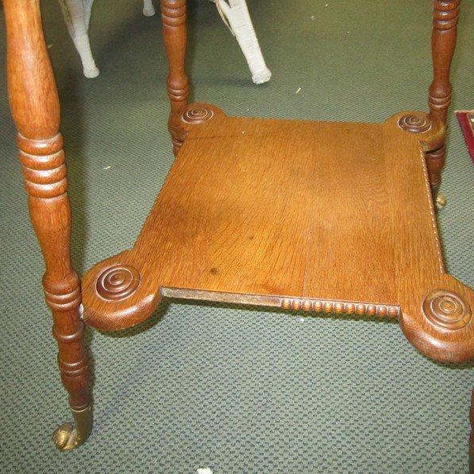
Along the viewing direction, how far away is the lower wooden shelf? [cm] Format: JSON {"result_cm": 105.2}
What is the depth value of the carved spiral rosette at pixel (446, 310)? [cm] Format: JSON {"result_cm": 95.5}
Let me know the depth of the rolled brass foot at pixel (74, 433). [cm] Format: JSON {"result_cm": 108.6}
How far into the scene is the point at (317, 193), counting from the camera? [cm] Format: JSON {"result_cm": 110.7}
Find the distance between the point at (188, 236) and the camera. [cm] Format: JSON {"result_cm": 104.5}
